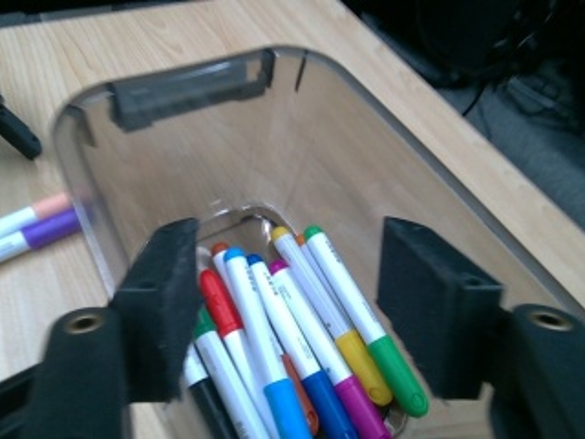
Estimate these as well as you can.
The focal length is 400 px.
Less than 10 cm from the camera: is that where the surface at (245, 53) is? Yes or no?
No
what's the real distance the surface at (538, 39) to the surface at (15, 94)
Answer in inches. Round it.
76 in
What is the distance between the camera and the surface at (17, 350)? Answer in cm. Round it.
23 cm
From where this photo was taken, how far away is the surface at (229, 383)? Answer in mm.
223 mm
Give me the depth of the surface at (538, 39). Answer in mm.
1693 mm
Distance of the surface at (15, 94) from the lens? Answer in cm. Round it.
33 cm
